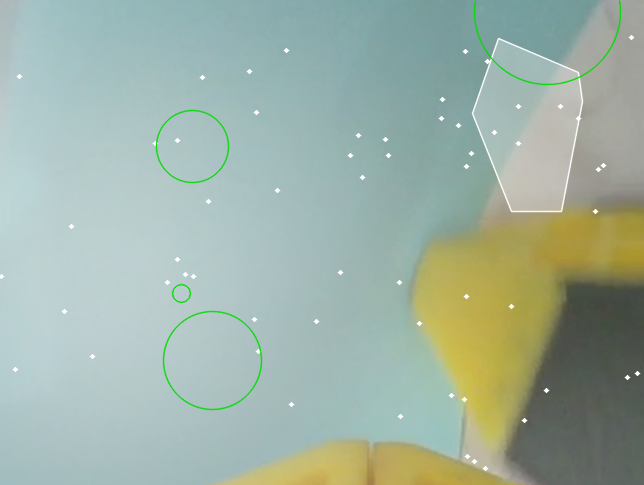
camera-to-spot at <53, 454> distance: 126 mm
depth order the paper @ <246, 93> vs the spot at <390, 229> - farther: the spot at <390, 229>
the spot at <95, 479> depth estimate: 130 mm
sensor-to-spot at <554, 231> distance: 161 mm
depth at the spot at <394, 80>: 148 mm
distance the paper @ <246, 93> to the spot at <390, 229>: 40 mm
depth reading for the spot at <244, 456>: 145 mm
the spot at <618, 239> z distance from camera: 149 mm
